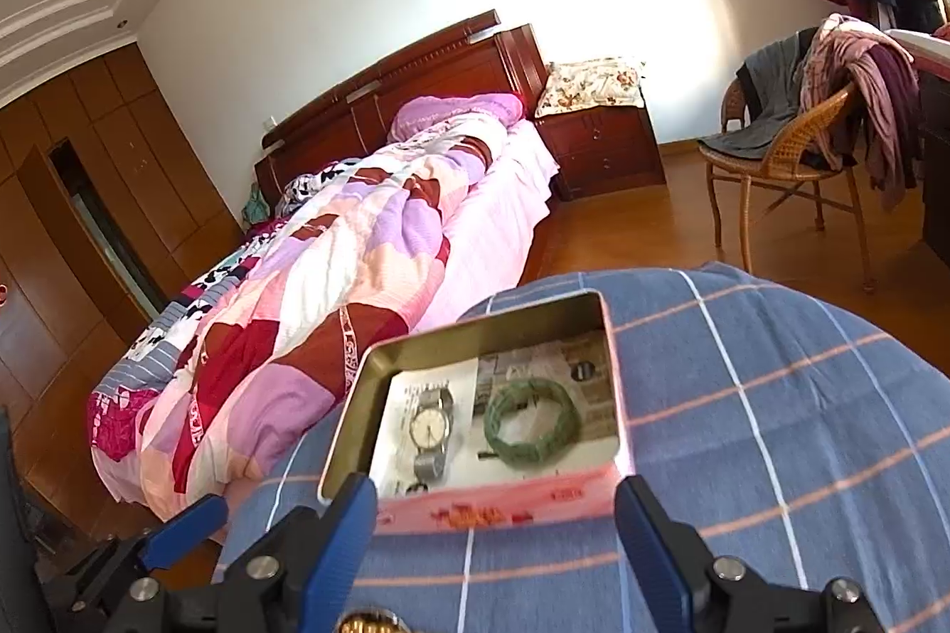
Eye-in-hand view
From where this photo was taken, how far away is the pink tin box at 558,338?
~34.0 cm
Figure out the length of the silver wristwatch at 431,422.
~7.0 cm
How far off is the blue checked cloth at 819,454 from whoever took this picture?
~18.7 cm
